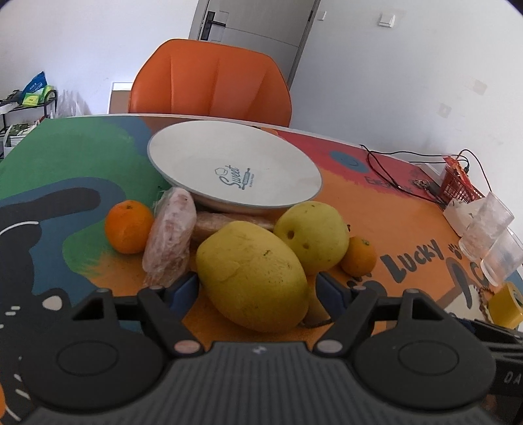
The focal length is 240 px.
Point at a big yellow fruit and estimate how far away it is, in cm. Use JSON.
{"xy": [251, 276], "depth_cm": 12.2}
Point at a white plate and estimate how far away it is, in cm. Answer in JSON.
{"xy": [238, 167], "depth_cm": 31.1}
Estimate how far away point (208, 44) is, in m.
0.598
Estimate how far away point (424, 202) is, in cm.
45.5
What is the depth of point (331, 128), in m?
1.366
